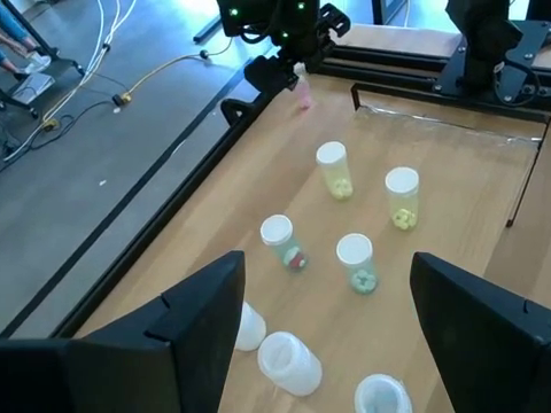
From the camera's view, is the bottle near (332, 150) to the left of my hand?
a. Yes
b. No
Answer:
b
is the gripper left of the white cap near (276, 230)?
a. No
b. Yes
Answer:
a
Relative to the photo, should the white cap near (276, 230) be pushed down or up so it arrives at the bottle?
a. up
b. down
Answer:
a
Would a 390mm advance along the gripper axis move the fingertips beyond the level of the white cap near (276, 230)?
a. Yes
b. No
Answer:
a
